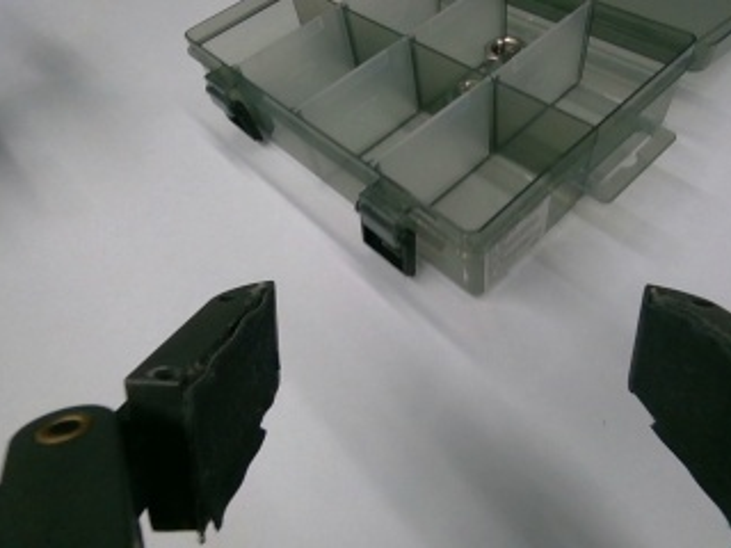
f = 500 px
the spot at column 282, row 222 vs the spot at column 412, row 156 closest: the spot at column 412, row 156
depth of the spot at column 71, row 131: 308 millimetres
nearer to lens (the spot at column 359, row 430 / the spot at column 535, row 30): the spot at column 359, row 430
